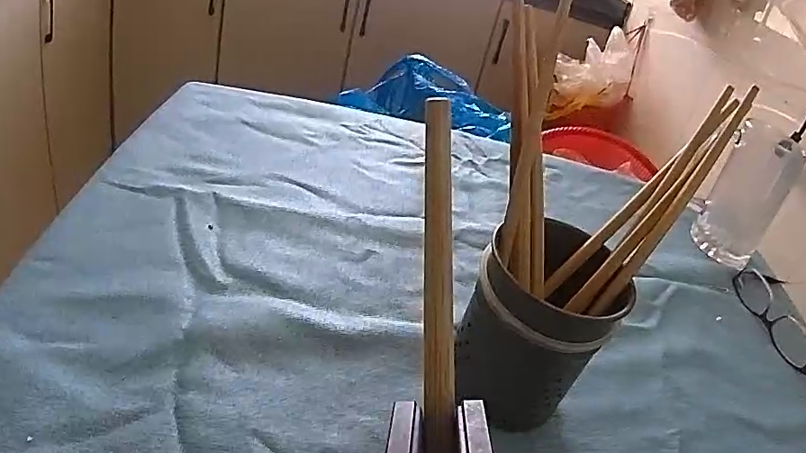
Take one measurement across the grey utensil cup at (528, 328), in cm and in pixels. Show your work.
Physical size ≈ 7.0 cm
Endpoints: (468, 307), (594, 352)
Size in pixels = √((594 − 468)² + (352 − 307)²) = 134 px
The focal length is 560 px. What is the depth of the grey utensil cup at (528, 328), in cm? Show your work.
Depth = focal length × physical size ÷ size in pixels = 560 × 7.0 ÷ 134 = 29.3 cm
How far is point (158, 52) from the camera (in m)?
1.357
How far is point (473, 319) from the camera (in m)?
0.294
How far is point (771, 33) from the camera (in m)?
0.761
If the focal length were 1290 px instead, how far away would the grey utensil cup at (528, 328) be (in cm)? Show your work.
Depth = focal length × physical size ÷ size in pixels = 1290 × 7.0 ÷ 134 = 67.4 cm
